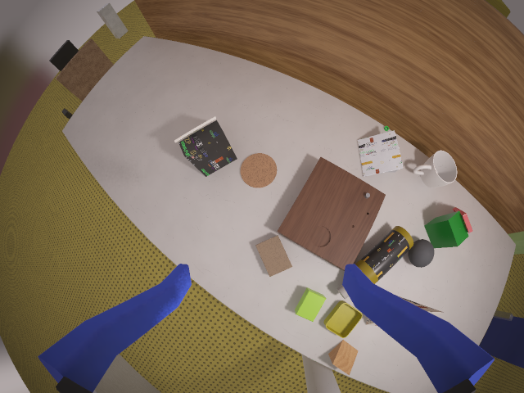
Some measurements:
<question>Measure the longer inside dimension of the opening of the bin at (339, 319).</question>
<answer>6.7cm</answer>
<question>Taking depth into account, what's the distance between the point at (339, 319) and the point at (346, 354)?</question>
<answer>9.0cm</answer>
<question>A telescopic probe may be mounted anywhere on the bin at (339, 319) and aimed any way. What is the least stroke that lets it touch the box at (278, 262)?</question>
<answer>13.9cm</answer>
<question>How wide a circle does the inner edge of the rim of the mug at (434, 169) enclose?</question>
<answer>8.2cm</answer>
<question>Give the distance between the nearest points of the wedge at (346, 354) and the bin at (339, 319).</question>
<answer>1.6cm</answer>
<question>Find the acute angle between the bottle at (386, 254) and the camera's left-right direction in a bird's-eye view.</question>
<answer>36 degrees</answer>
